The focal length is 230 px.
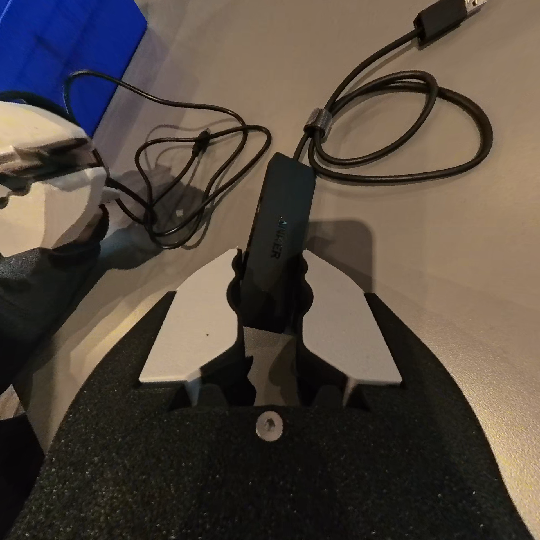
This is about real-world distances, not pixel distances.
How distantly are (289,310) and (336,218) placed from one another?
0.066 m

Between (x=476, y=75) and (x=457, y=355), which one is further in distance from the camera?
(x=476, y=75)

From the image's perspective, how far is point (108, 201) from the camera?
0.147 meters

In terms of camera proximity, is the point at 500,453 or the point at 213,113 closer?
the point at 500,453

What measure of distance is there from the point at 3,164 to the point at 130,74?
13.03 inches

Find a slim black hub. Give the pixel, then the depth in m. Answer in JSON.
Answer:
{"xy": [280, 210], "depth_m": 0.138}

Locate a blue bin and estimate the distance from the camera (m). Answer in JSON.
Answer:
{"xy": [58, 44], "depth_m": 0.254}

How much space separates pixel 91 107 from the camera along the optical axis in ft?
0.981

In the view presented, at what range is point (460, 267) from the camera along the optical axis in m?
0.114

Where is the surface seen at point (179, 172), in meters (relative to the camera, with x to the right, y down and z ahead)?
(-0.088, -0.095, 0.221)

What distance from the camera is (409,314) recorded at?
11.7 centimetres

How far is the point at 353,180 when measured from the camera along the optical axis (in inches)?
5.59

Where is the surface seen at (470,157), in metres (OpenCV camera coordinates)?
(0.110, -0.061, 0.123)

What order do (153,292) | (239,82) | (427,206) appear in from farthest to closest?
(239,82)
(153,292)
(427,206)

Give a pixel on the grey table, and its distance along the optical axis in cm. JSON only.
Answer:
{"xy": [438, 263], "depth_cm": 11.8}

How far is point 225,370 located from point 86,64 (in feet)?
1.358

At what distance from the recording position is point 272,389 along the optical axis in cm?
13.6

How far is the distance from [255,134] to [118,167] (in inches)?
7.15

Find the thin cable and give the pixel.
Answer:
(189,172)

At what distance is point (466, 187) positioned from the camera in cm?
12.1

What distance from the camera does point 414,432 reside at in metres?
0.051
